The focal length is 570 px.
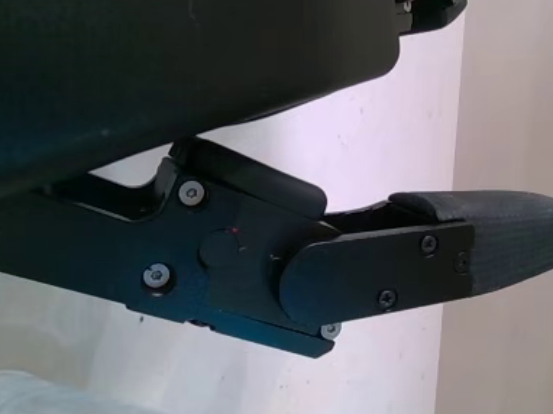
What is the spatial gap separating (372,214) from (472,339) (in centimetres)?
50.1

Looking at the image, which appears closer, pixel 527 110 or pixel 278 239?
pixel 278 239

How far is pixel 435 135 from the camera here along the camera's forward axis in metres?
0.452

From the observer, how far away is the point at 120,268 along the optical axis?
93 millimetres

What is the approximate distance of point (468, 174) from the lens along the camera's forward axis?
1.719 ft

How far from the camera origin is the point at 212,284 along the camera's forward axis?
0.096m

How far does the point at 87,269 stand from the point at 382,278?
4.7 centimetres

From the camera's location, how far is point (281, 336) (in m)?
0.102

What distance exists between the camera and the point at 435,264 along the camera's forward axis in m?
0.099

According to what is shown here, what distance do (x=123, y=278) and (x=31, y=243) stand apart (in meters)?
0.014

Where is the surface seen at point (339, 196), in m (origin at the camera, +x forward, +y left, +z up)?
(0.301, -0.034, 0.006)

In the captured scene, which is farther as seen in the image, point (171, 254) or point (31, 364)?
point (31, 364)

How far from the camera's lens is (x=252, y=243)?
0.096 metres

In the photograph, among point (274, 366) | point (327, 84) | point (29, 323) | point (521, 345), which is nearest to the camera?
point (327, 84)

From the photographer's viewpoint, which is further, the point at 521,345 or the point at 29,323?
the point at 521,345

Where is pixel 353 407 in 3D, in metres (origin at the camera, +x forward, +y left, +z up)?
(0.358, -0.049, -0.126)

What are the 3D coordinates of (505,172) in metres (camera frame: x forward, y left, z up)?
(0.509, -0.214, 0.032)

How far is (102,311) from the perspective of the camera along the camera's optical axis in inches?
6.63

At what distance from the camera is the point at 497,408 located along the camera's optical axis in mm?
560

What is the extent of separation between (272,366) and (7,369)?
130mm

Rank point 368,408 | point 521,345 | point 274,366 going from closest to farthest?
point 274,366
point 368,408
point 521,345
